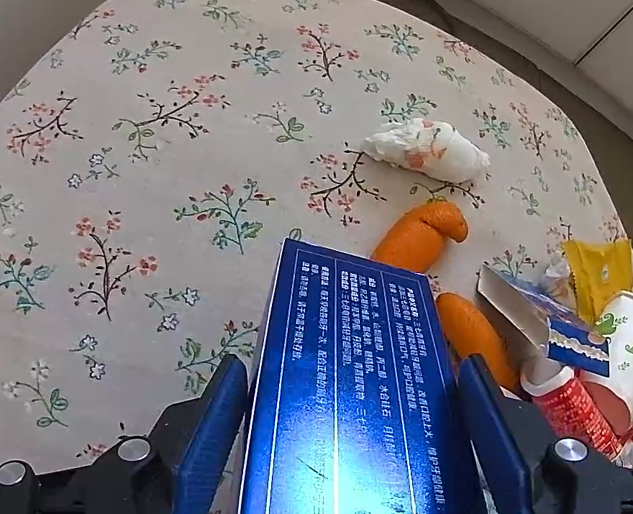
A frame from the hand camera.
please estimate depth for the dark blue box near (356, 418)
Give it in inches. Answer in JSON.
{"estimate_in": 4.0}
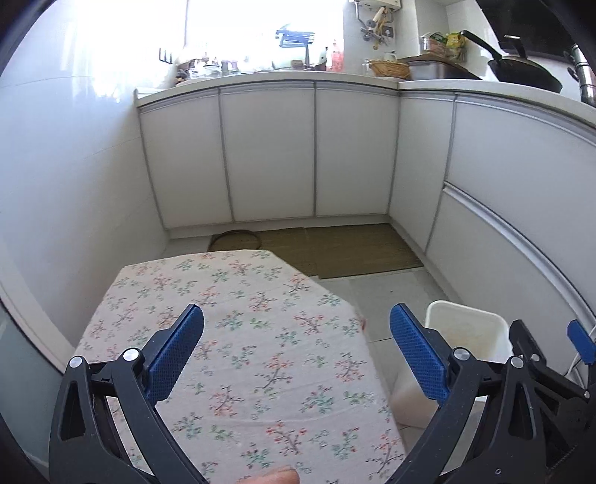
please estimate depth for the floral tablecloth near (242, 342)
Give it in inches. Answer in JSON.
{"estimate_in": 14.5}
